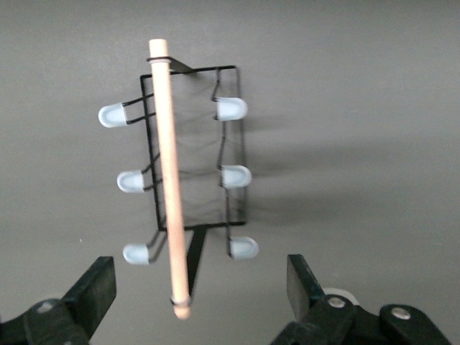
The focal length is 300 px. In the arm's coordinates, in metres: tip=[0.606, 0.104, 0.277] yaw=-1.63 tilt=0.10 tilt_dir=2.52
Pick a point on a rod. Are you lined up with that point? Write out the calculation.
Rod: pixel (168, 174)
Going straight down, the gripper lands at: (223, 173)
Gap right in the picture ≈ -0.037 m
Gap up in the picture ≈ 0.038 m
Picture right, in the arm's axes = (cos(yaw), sin(yaw)) = (cos(-1.63), sin(-1.63)) = (-0.059, -0.998)
Picture up, in the arm's axes = (-sin(yaw), cos(yaw)) = (0.998, -0.059)
Move = gap right · picture right + gap up · picture up = -0.037 · (-0.059, -0.998) + 0.038 · (0.998, -0.059) = (0.040, 0.035) m
Target = tip + move = (0.606, 0.104) + (0.040, 0.035) = (0.646, 0.139) m
Distance to move = √(0.040² + 0.035²) = 0.053 m
Lined up (within 0.02 m)? 0.053 ≥ 0.02, so no
